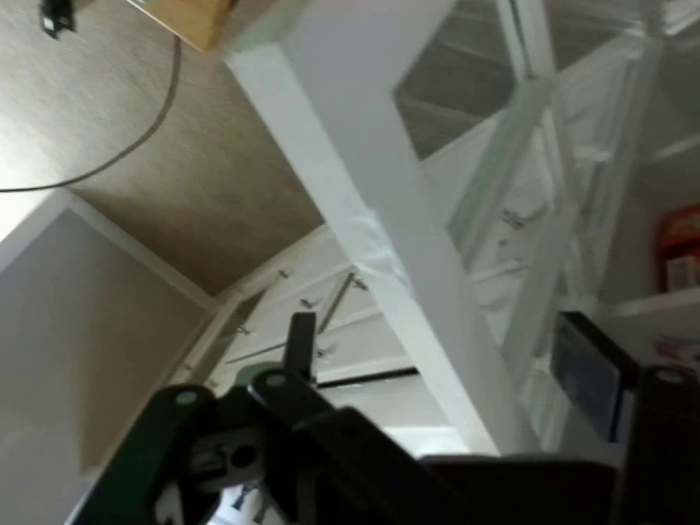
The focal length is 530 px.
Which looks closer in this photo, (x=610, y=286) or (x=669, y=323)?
(x=669, y=323)

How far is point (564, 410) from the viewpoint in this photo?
574 millimetres

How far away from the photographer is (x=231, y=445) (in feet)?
0.37

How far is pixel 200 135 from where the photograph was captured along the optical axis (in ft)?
6.03

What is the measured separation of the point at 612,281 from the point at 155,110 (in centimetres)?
159.3

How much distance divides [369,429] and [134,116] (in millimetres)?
2022

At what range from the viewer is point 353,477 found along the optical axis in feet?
0.27

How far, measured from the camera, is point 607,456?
56.1 cm

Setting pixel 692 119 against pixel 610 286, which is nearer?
pixel 610 286

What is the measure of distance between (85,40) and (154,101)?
0.878 feet

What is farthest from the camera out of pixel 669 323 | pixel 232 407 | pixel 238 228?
pixel 238 228

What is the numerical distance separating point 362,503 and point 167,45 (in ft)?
5.64

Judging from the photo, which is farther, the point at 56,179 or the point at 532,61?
the point at 56,179

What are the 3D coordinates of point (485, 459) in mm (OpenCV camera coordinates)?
(25, 36, 99)

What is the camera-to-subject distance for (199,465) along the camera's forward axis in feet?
0.36

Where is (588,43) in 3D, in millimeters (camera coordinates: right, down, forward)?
(475, -438, 1083)

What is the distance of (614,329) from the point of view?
25.11 inches

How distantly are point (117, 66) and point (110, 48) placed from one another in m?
0.07

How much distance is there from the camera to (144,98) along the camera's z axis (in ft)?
5.88

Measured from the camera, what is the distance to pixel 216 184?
202.1 cm

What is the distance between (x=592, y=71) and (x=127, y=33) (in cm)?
129.4

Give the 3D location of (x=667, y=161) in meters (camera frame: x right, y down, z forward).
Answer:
(0.446, -0.142, 0.763)

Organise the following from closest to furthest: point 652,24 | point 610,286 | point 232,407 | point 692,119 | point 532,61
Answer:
point 232,407, point 532,61, point 610,286, point 692,119, point 652,24
